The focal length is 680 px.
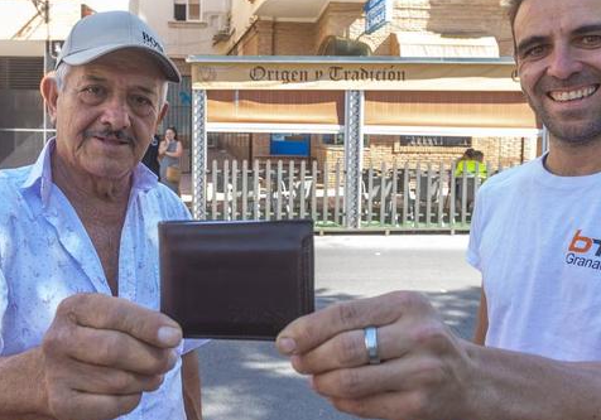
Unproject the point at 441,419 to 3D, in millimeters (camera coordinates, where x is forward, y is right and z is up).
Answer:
(941, 194, -287)

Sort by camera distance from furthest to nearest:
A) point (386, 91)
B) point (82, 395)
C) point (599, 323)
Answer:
1. point (386, 91)
2. point (599, 323)
3. point (82, 395)

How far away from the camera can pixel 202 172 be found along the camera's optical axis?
40.6 ft

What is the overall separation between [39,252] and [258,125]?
35.3 ft

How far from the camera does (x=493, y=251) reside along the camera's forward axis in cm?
199

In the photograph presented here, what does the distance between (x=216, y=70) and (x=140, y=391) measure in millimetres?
11548

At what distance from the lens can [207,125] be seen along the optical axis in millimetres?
12371

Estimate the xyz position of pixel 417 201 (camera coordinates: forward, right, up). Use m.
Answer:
(12.50, 2.15, 0.16)

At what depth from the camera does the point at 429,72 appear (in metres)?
12.0

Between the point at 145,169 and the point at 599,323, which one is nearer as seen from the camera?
the point at 599,323

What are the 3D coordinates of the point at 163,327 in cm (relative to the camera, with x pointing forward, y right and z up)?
(103, -20, -17)

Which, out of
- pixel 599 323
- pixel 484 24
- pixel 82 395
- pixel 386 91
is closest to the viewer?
pixel 82 395

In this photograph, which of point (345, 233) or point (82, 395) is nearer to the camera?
point (82, 395)

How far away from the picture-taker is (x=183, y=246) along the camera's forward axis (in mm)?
1300

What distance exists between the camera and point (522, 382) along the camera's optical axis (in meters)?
0.99

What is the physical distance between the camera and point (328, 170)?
41.6 ft

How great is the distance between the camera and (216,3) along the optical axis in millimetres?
33667

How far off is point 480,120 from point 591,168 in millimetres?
10807

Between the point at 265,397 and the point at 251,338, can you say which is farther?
the point at 265,397

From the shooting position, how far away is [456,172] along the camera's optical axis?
12940 mm

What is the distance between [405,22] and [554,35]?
17.9 m

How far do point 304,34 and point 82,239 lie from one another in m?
20.4

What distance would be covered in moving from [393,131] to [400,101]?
560 millimetres
